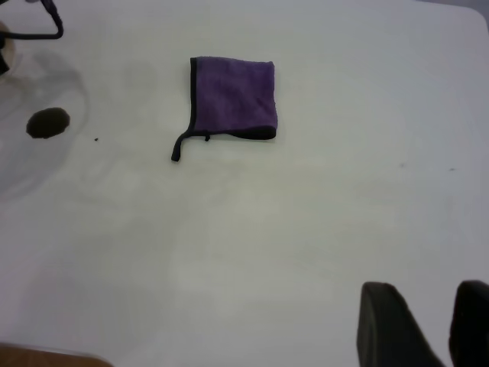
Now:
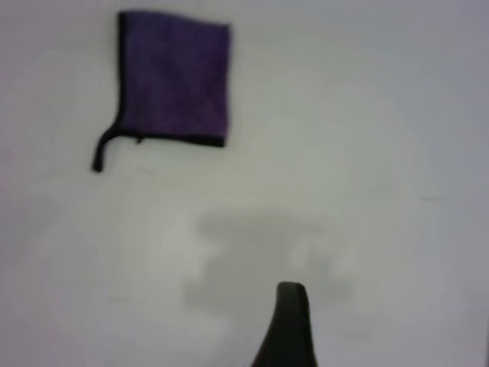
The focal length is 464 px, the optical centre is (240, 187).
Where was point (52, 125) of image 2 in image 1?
[141, 132]
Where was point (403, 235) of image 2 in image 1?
[441, 196]
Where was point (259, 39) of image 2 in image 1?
[294, 72]
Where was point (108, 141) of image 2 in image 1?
[184, 139]
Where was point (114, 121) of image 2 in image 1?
[188, 127]
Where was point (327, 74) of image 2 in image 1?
[351, 90]
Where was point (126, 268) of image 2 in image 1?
[201, 230]
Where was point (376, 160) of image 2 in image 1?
[404, 143]
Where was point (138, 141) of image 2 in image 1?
[206, 139]
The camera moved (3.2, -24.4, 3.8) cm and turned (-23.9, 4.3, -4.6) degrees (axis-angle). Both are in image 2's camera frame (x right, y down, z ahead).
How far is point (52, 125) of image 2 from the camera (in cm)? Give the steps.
In image 1: (141, 132)
Lens distortion: small
With the camera's turn undone = (141, 132) rotated by (23.9, -4.3, 4.6) degrees = (99, -103)
Shift in y = -103 - 125 = -228 px
Pixels from centre = -103 - 187 = -290 px
Depth = (focal length * move down - pixels from centre * move ahead) / shift = (464 * (-24.4) - (-290) * 3.8) / (-228) = (-11321.6 - (-1102)) / (-228) = -10219.6 / (-228) = 44.8 cm
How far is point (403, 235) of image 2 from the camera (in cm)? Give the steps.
In image 1: (441, 196)
Lens distortion: small
With the camera's turn undone = (441, 196) rotated by (23.9, -4.3, 4.6) degrees = (420, 11)
Shift in y = 11 - 235 = -224 px
Pixels from centre = 11 - 187 = -176 px
Depth = (focal length * move down - pixels from centre * move ahead) / shift = (464 * (-24.4) - (-176) * 3.8) / (-224) = (-11321.6 - (-668.8)) / (-224) = -10652.8 / (-224) = 47.6 cm
